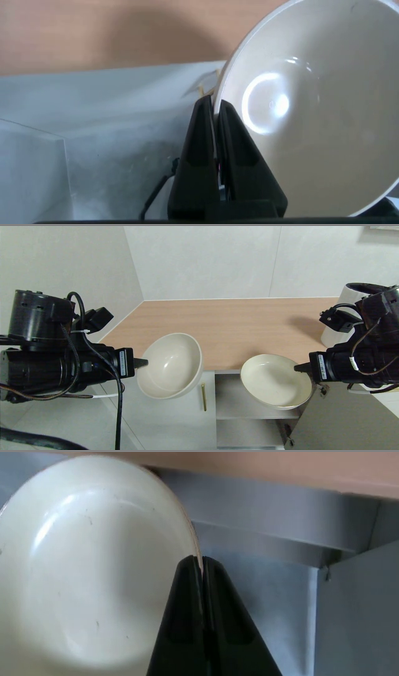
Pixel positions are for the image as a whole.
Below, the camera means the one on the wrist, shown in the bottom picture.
(1) Next, the distance between the spot at (13, 509) and the plate at (78, 580).
Options: 6.5 centimetres | 4.6 centimetres
Solution: 6.5 centimetres
(2) What is the range offset of the spot at (357, 638) behind the plate at (78, 580)?
Options: 84.0 centimetres | 49.0 centimetres | 144.1 centimetres | 28.6 centimetres
Solution: 28.6 centimetres
(3) Range to the spot at (290, 612)?
Options: 184.5 centimetres | 89.0 centimetres | 128.1 centimetres
Solution: 89.0 centimetres
